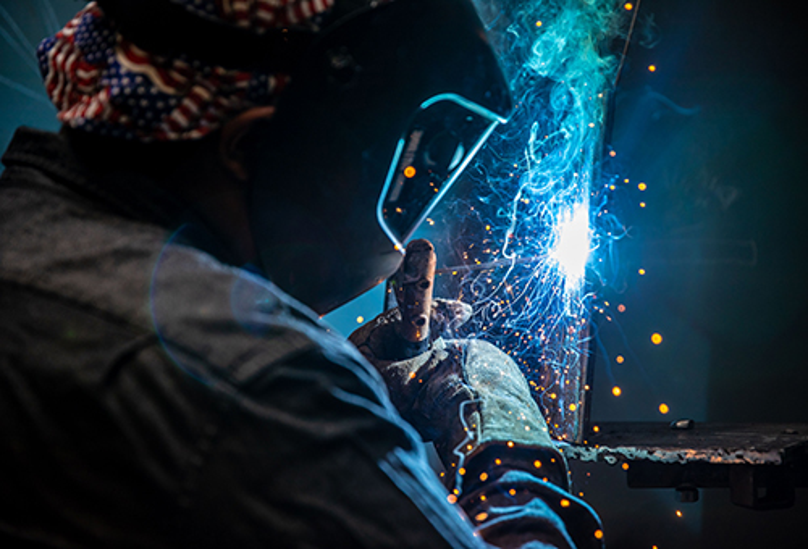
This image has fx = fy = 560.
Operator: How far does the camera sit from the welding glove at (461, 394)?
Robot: It's 530 millimeters away.
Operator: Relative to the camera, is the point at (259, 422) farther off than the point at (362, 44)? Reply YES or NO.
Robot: NO
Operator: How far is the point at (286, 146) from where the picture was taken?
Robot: Looks like 330 millimeters.
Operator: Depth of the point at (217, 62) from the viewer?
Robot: It's roughly 296 millimeters from the lens.
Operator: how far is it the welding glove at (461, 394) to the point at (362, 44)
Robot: Just about 329 millimeters.
